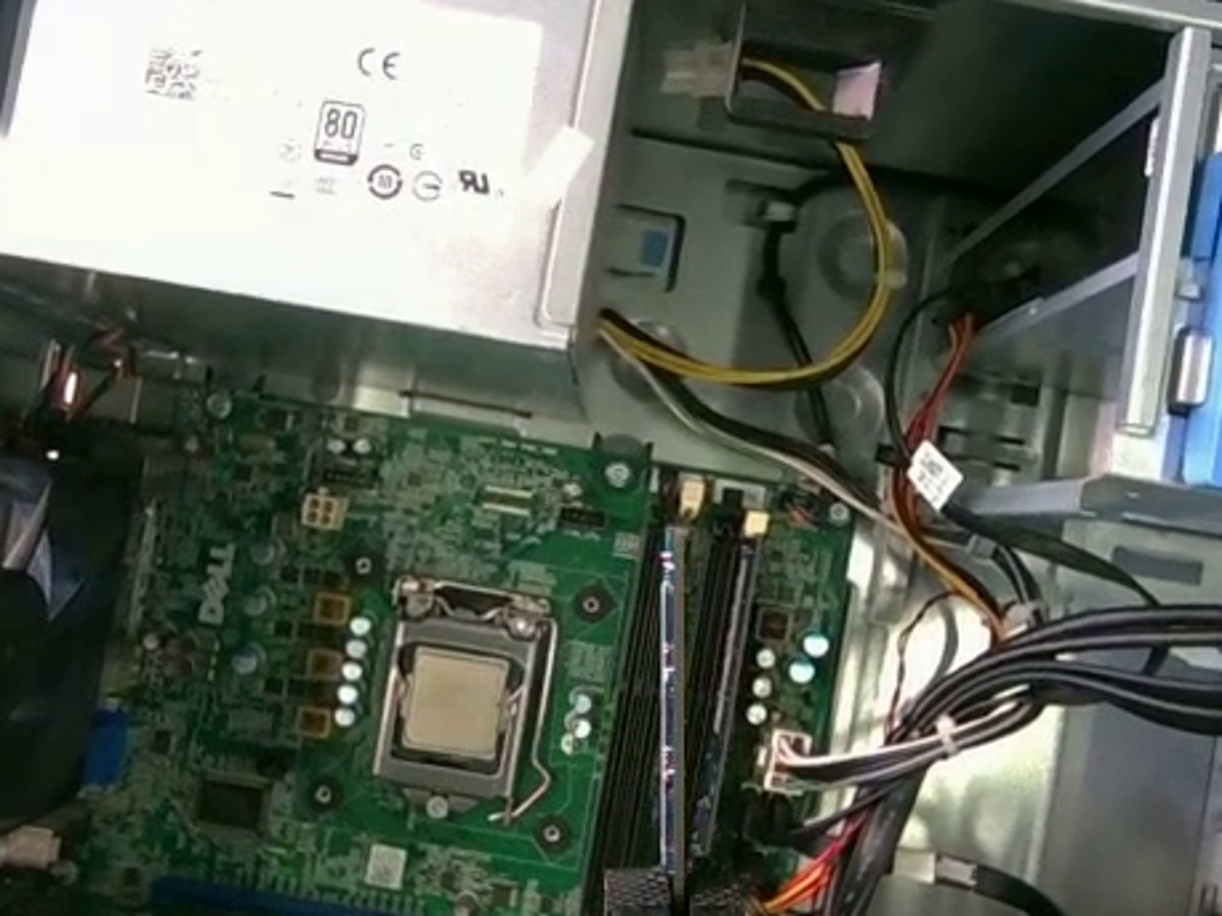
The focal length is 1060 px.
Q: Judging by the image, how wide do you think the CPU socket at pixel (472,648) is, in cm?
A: 4.8 cm.
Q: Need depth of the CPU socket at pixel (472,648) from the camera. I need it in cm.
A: 33.7 cm.
